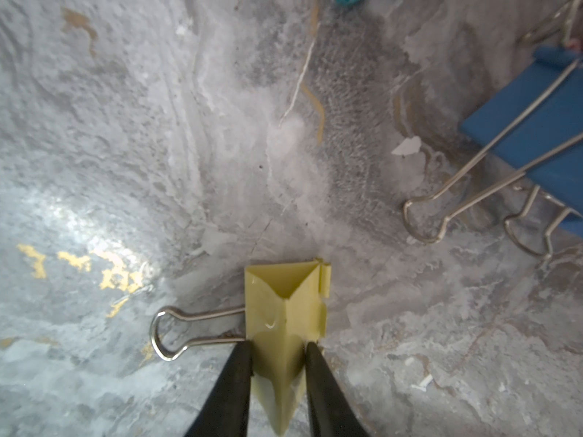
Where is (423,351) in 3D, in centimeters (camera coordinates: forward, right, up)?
(13.1, 6.8, -6.4)

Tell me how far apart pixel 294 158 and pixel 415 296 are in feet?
0.28

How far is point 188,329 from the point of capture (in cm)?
9.4

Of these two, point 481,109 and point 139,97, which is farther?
point 481,109

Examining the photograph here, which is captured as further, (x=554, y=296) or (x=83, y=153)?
(x=554, y=296)

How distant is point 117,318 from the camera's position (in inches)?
3.40

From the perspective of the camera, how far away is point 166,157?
0.255ft

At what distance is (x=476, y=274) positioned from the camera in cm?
12.6

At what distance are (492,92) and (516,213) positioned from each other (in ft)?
0.18

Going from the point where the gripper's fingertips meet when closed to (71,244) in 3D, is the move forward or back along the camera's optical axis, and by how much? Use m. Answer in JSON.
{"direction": "back", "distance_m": 0.019}

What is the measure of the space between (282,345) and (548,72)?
12.7 centimetres

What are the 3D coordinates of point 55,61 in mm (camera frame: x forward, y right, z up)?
(65, -67, 41)

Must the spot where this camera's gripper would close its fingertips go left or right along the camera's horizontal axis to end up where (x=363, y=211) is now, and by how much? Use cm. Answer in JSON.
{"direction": "right", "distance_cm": 3.4}

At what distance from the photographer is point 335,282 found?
0.11 metres

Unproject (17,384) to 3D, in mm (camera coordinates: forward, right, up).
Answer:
(83, -99, -56)

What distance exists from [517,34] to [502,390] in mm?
177

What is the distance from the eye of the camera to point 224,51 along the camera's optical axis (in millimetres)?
75

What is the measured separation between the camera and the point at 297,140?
0.09 meters

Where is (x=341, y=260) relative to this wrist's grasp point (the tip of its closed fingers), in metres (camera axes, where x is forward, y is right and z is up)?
(0.009, 0.026, 0.033)

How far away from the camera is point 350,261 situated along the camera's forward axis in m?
0.11

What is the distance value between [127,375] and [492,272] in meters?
0.17

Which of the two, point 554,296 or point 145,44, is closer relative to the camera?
point 145,44

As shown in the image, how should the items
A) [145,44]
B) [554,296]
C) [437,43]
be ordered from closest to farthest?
[145,44] < [437,43] < [554,296]

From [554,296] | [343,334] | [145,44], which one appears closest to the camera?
[145,44]

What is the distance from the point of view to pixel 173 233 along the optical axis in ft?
0.28

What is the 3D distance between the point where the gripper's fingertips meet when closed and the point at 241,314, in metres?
0.02

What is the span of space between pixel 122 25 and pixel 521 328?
0.22m
